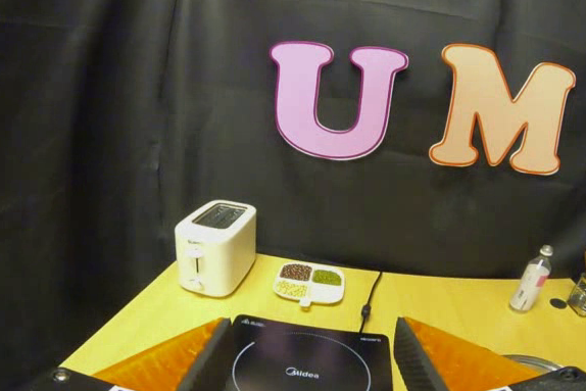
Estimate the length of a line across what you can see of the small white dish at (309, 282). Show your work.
Real size ≈ 15.7 cm
Opposite edges: (274, 281), (344, 290)
Size in pixels = √((344 − 274)² + (290 − 281)²) = 71 px
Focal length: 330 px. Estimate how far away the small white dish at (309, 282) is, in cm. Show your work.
Distance = focal length × real size / size in pixels = 330 × 15.7 / 71 = 73.0 cm
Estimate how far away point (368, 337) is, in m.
0.48
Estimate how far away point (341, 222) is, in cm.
77.5
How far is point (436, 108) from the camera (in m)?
0.66
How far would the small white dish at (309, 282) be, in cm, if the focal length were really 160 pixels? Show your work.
Distance = focal length × real size / size in pixels = 160 × 15.7 / 71 = 35.4 cm
